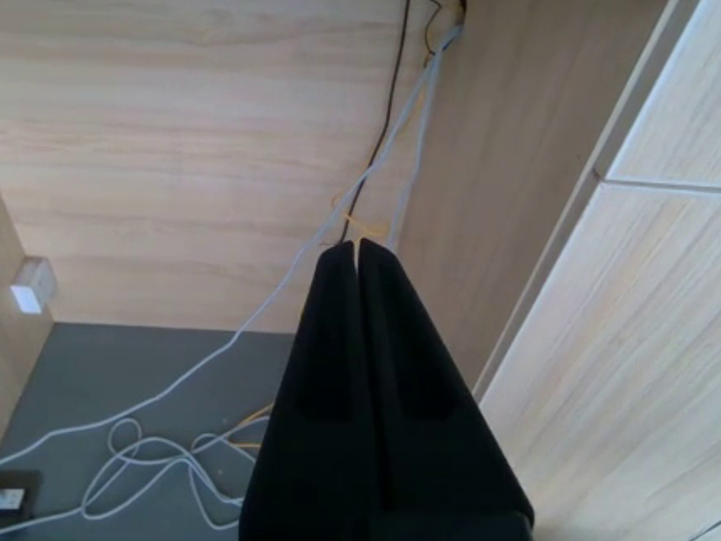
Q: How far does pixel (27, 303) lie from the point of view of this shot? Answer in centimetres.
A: 102.6 cm
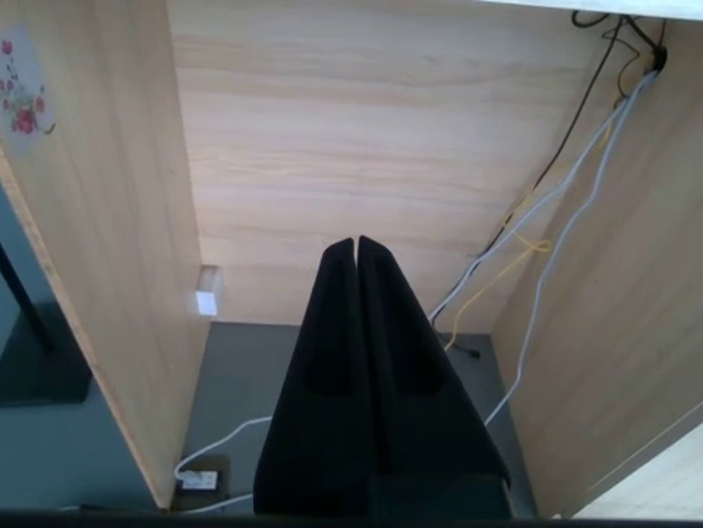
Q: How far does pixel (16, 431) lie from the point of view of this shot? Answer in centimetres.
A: 95.0 cm
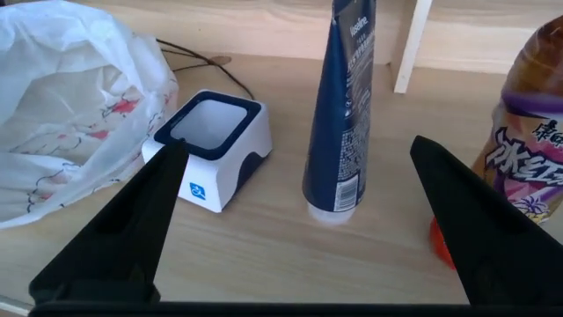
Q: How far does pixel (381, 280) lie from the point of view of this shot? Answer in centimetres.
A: 23.9 cm
